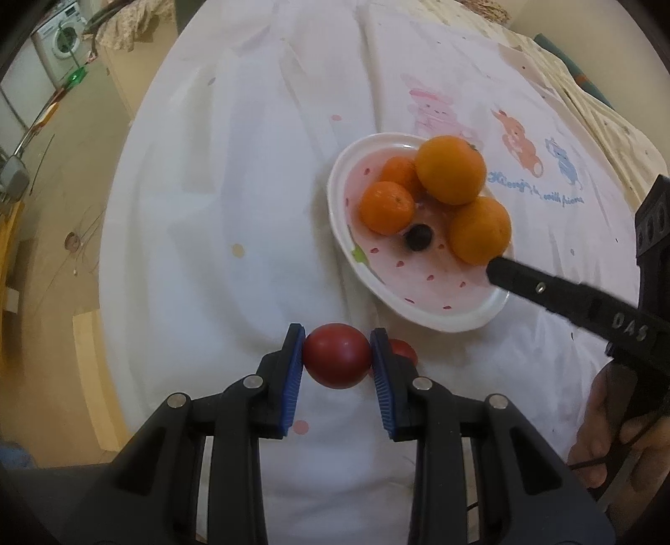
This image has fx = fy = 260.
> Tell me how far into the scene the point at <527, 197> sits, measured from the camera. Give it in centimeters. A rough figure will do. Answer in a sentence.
The camera is separated from the point at <527, 197> by 27 centimeters.
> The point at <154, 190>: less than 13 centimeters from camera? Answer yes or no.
no
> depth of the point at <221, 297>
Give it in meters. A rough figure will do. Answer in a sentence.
The range from the camera to the point at <221, 297> is 0.15 meters.
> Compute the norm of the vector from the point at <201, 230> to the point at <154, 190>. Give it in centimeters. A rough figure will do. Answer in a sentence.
The point at <201, 230> and the point at <154, 190> are 7 centimeters apart.
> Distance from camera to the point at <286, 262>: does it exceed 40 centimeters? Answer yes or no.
no
